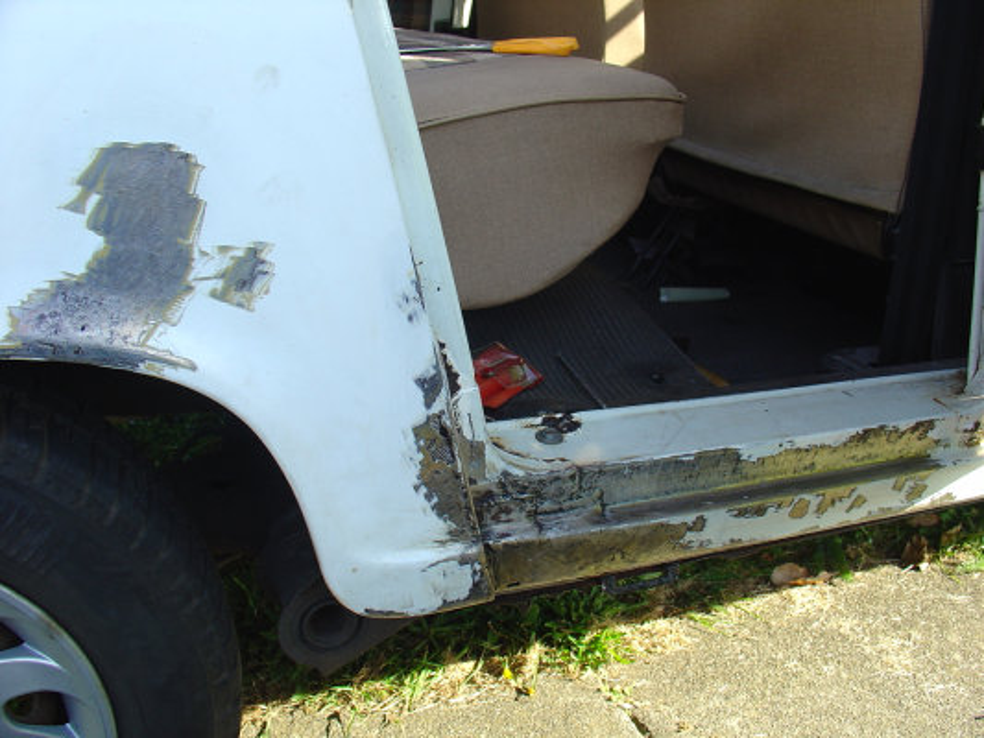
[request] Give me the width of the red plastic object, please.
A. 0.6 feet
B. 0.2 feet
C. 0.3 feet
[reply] C.
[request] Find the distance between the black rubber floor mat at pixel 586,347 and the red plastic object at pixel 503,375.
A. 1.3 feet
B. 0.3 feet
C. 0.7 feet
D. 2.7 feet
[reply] C.
